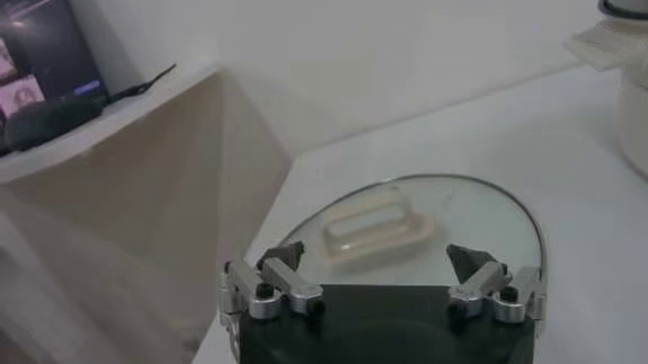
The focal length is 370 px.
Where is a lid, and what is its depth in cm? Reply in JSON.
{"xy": [376, 239], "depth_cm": 32.2}
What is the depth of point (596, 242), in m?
0.286
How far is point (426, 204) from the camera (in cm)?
39.8
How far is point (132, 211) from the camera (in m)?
0.775
